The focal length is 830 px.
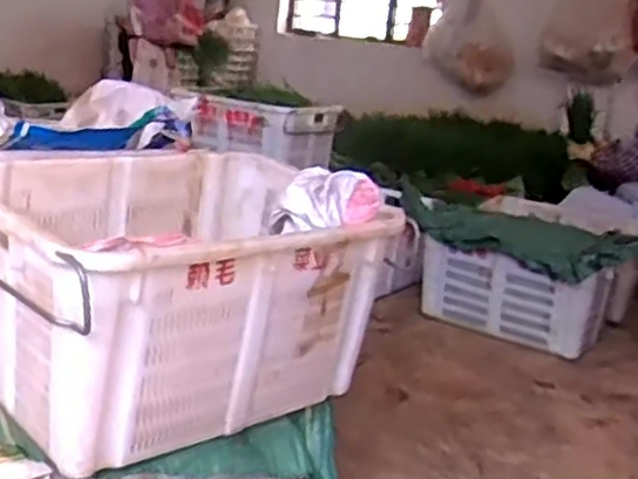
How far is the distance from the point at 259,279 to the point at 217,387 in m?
0.18

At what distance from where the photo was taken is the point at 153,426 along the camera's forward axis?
120.0cm

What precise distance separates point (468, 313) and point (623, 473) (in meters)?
0.79

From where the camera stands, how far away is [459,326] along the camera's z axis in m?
2.74

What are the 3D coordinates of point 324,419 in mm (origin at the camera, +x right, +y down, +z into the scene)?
(9, 326, 1528)

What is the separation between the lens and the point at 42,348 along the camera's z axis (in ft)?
3.68

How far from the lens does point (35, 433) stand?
1181mm

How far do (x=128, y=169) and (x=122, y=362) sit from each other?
0.50 metres

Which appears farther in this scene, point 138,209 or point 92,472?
point 138,209

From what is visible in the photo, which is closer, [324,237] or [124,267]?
[124,267]

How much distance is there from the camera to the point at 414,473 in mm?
1917

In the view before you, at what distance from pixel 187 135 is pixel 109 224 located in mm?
330

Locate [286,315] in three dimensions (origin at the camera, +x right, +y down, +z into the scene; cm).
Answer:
(-5.1, 11.9, 130.7)

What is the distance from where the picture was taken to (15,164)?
1319 millimetres

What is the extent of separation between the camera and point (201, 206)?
1.65m

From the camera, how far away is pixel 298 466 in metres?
1.44

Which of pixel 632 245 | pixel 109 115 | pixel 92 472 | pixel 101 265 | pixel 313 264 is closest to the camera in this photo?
pixel 101 265

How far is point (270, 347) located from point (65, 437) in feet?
1.11

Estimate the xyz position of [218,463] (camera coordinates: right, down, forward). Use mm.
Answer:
(-159, 354, 1335)

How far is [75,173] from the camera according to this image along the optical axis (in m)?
1.40

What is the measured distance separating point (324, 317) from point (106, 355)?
40.9 cm

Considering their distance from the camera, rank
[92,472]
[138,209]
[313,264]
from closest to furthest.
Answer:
[92,472] < [313,264] < [138,209]

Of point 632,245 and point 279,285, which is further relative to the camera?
point 632,245
